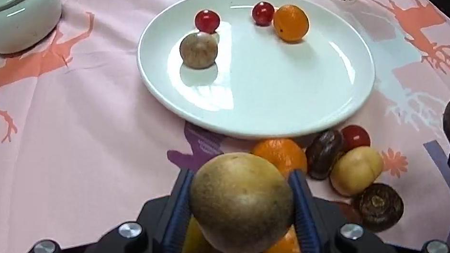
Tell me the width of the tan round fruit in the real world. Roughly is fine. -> About 4 centimetres.
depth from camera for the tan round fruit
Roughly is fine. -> About 10 centimetres.
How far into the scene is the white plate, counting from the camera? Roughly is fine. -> About 29 centimetres.
